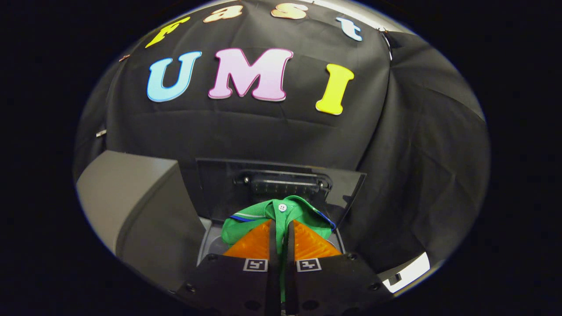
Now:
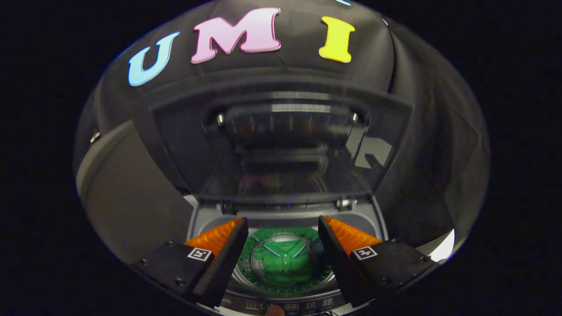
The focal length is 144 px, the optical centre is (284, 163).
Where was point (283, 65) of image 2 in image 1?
[284, 116]
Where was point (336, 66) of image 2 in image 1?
[327, 118]
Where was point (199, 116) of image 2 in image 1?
[232, 174]
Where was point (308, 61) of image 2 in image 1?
[305, 113]
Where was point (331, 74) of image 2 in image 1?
[322, 126]
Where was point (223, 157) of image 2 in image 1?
[241, 197]
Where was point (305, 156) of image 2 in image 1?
hidden
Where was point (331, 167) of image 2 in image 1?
hidden
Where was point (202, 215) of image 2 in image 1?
[215, 233]
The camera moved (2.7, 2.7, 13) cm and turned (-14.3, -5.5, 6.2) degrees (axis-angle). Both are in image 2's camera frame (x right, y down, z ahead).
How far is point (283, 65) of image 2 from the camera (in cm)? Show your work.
Match in image 1: (284, 116)
Lens distortion: too large to triangulate
Depth by eye ≈ 43.9 cm
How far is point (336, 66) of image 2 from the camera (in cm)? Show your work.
Match in image 1: (327, 118)
Lens distortion: too large to triangulate
Depth by eye ≈ 44.8 cm
